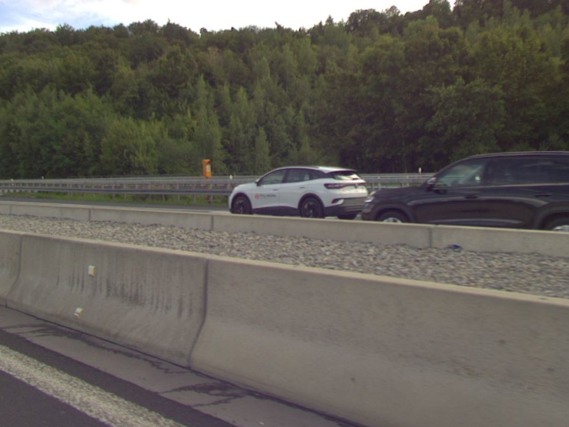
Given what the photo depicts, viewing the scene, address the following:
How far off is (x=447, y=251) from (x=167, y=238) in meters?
3.67

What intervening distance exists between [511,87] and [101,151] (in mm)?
54034

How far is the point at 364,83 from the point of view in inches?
2125

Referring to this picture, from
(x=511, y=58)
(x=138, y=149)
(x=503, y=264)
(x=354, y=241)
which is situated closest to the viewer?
(x=503, y=264)

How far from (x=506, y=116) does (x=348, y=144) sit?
1219 centimetres

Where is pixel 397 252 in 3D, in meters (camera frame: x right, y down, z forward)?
(1.11, 0.36, 5.74)

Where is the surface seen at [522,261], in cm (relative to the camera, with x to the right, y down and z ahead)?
(201, 39, 498)

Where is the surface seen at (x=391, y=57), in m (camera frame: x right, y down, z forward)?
(8.80, -12.44, 46.89)

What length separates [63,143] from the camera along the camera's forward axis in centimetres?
7883

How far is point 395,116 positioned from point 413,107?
1877 millimetres

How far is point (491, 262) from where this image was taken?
5016 mm

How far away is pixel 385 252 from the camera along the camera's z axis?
5846mm

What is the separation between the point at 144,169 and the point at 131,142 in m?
5.70

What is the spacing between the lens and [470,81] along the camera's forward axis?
45503 mm

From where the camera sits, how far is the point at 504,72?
168ft

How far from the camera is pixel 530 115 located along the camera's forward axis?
46.6 metres

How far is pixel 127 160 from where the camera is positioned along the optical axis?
73954mm

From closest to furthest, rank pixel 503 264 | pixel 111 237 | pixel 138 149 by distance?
pixel 503 264 < pixel 111 237 < pixel 138 149

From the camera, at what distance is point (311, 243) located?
21.9ft

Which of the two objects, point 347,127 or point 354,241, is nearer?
point 354,241

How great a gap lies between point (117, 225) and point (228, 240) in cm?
327

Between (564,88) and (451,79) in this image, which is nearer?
(451,79)
